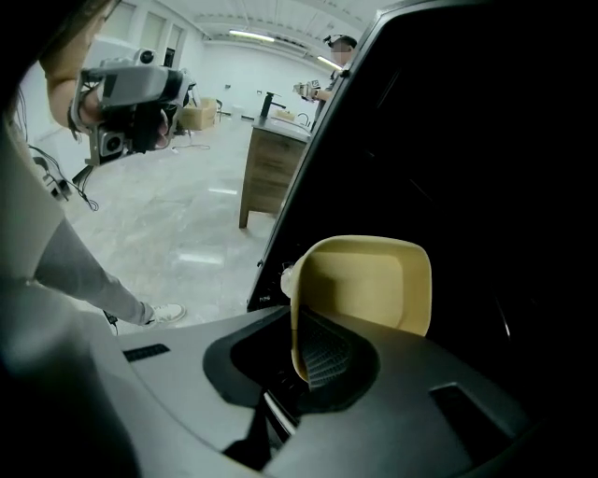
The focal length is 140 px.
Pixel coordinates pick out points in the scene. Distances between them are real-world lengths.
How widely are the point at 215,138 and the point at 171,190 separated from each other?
186.4cm

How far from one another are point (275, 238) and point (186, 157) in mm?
2201

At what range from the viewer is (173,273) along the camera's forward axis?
0.690m

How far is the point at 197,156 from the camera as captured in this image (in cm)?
156.9

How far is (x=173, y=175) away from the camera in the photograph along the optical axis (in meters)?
1.182

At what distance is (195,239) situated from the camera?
889mm

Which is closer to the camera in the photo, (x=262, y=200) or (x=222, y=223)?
(x=262, y=200)

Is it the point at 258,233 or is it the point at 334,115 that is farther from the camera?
the point at 258,233

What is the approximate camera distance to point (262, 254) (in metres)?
1.033

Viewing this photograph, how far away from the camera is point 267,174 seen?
0.781 metres

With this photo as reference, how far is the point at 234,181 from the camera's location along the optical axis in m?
1.470

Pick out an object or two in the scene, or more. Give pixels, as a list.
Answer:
- container (369,281)

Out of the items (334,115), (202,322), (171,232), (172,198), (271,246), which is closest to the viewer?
(334,115)

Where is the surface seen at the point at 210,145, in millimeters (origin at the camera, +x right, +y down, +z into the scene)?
(-1492, -1555, 1912)

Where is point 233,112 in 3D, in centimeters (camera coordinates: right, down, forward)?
(-221.4, -420.2, 357.7)

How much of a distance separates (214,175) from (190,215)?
2.221 feet

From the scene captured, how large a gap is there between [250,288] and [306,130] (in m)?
1.297

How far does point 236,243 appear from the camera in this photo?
3.311 feet
